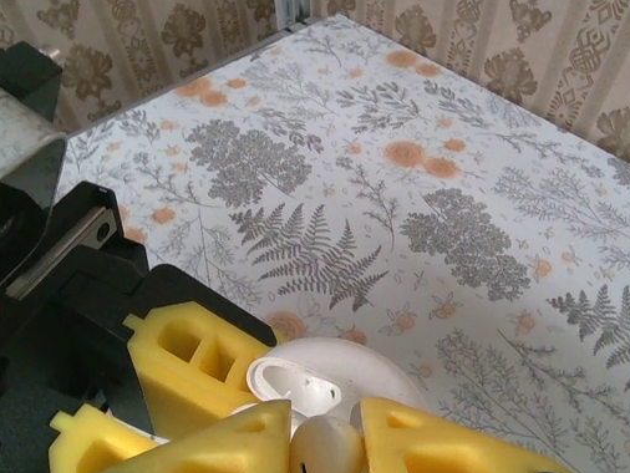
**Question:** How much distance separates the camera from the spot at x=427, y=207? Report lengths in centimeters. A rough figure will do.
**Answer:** About 46 centimeters.

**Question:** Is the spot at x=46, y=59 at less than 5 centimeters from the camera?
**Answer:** Nope.

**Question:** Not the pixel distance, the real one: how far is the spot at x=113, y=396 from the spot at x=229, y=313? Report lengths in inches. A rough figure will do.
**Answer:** About 2 inches.

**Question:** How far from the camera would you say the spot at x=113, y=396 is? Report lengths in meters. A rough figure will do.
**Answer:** About 0.14 meters.

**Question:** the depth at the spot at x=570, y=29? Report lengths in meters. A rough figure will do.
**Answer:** About 0.47 meters.

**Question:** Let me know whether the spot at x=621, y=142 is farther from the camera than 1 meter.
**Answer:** Nope.

